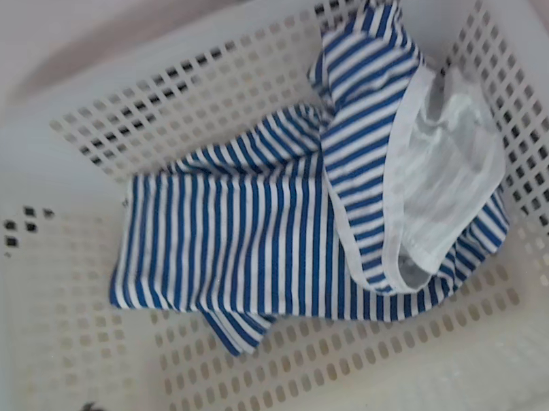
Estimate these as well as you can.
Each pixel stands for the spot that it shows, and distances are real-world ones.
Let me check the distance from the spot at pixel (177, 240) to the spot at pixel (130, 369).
Approximately 8.8 centimeters
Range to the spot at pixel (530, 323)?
Approximately 27.3 centimeters
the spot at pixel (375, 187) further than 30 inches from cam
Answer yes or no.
No
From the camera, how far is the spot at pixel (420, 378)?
Approximately 28.8 centimeters
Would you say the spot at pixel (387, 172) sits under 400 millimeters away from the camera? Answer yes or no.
Yes
